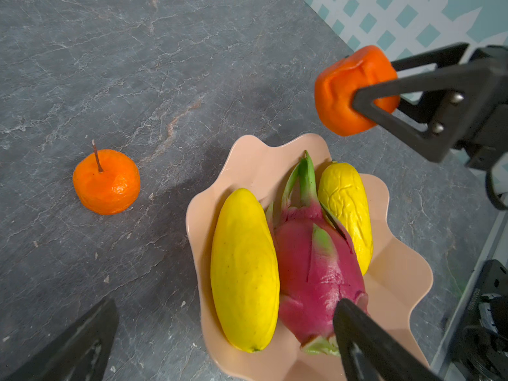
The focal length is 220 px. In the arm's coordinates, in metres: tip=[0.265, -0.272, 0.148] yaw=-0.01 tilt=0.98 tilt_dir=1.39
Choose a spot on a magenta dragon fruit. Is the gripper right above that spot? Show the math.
Magenta dragon fruit: pixel (320, 274)
Going straight down, the gripper lands at: (184, 314)
Error right in the image ≈ 0.093 m
Error up in the image ≈ 0.025 m
Image right, in the arm's axes = (cos(yaw), sin(yaw)) = (cos(-0.01), sin(-0.01)) = (1.000, -0.010)
Image up, in the arm's axes = (-sin(yaw), cos(yaw)) = (0.010, 1.000)
Move = error right × image right + error up × image up = 0.093 × (1.000, -0.010) + 0.025 × (0.010, 1.000) = (0.093, 0.024) m
Target = tip + move = (0.265, -0.272) + (0.093, 0.024) = (0.358, -0.248) m
Distance to move = √(0.093² + 0.024²) = 0.096 m
Lined up (within 0.02 m)? 0.096 ≥ 0.02, so no
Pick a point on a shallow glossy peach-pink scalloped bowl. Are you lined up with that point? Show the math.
Shallow glossy peach-pink scalloped bowl: pixel (257, 165)
Going straight down, the gripper lands at: (184, 314)
Error right in the image ≈ 0.069 m
Error up in the image ≈ 0.145 m
Image right, in the arm's axes = (cos(yaw), sin(yaw)) = (cos(-0.01), sin(-0.01)) = (1.000, -0.010)
Image up, in the arm's axes = (-sin(yaw), cos(yaw)) = (0.010, 1.000)
Move = error right × image right + error up × image up = 0.069 × (1.000, -0.010) + 0.145 × (0.010, 1.000) = (0.070, 0.144) m
Target = tip + move = (0.265, -0.272) + (0.070, 0.144) = (0.335, -0.128) m
Distance to move = √(0.070² + 0.144²) = 0.160 m
Lined up (within 0.02 m)? 0.160 ≥ 0.02, so no
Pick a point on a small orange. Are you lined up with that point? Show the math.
Small orange: pixel (106, 183)
Going straight down, the gripper lands at: (184, 314)
Error right in the image ≈ -0.086 m
Error up in the image ≈ 0.102 m
Image right, in the arm's axes = (cos(yaw), sin(yaw)) = (cos(-0.01), sin(-0.01)) = (1.000, -0.010)
Image up, in the arm's axes = (-sin(yaw), cos(yaw)) = (0.010, 1.000)
Move = error right × image right + error up × image up = -0.086 × (1.000, -0.010) + 0.102 × (0.010, 1.000) = (-0.085, 0.103) m
Target = tip + move = (0.265, -0.272) + (-0.085, 0.103) = (0.180, -0.169) m
Distance to move = √((-0.085)² + 0.103²) = 0.134 m
Lined up (within 0.02 m)? 0.134 ≥ 0.02, so no
